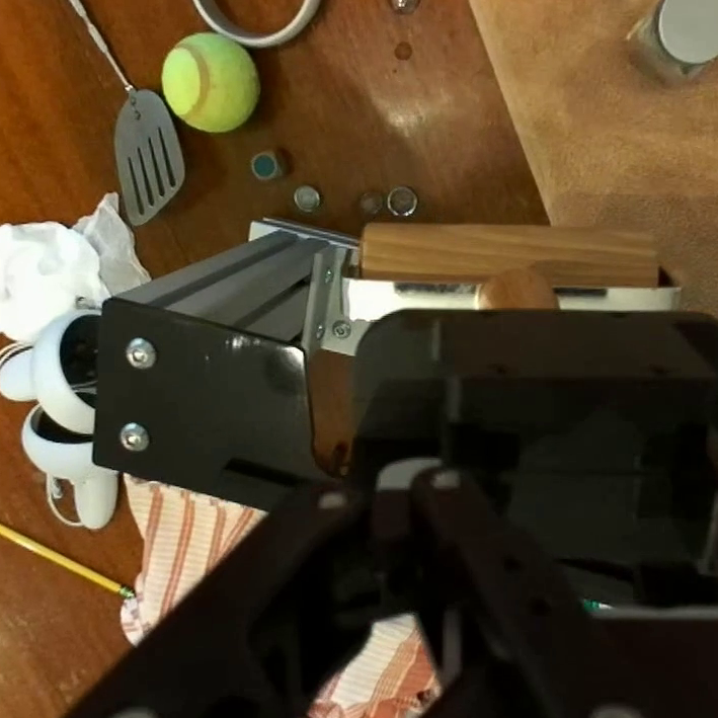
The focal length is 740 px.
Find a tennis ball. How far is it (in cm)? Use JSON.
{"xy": [208, 69], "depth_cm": 47.7}
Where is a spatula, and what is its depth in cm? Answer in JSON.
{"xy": [150, 155], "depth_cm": 53.8}
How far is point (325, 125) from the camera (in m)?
0.535
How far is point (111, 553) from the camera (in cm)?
67.3
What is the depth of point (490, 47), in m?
0.501
